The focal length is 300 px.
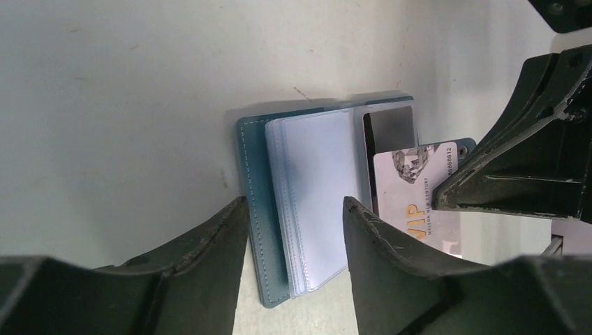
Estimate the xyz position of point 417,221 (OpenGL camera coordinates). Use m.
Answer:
(0.077, -0.034, -0.192)

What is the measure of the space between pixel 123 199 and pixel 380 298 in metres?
0.103

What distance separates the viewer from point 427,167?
188 millimetres

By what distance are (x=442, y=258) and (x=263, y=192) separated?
0.096 metres

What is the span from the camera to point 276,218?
0.158 metres

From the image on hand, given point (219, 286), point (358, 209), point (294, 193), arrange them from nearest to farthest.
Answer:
point (219, 286), point (358, 209), point (294, 193)

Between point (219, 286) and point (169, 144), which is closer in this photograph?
point (219, 286)

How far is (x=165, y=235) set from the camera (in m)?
0.131

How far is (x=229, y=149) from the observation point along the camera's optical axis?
0.483ft

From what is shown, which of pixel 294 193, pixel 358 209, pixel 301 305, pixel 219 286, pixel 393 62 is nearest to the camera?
pixel 219 286

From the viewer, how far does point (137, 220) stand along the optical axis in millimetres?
123

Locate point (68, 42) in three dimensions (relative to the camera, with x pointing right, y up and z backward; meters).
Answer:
(-0.082, 0.045, -0.107)

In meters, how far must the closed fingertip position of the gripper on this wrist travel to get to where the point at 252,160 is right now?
0.030

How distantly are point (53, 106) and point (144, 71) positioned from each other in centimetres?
3.4

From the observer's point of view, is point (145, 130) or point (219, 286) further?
point (145, 130)

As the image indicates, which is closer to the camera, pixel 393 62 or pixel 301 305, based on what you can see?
pixel 301 305

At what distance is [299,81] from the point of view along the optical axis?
0.562 feet

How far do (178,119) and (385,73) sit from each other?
15.5cm

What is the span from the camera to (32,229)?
103 millimetres

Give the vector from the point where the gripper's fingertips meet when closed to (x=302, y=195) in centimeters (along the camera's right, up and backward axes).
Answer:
(0.4, 0.3, -1.2)

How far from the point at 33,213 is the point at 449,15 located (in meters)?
0.330

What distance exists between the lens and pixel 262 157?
0.498 feet

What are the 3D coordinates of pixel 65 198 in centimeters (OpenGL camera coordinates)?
(-8.5, -1.1, -10.8)

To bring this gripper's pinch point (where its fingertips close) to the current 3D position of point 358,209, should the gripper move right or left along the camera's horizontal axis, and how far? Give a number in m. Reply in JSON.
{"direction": "right", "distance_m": 0.027}

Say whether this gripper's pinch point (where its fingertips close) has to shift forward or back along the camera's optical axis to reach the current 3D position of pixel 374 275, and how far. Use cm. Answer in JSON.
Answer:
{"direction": "back", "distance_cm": 6.6}

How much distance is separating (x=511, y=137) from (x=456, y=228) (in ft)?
0.214

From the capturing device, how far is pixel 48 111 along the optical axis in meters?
0.104
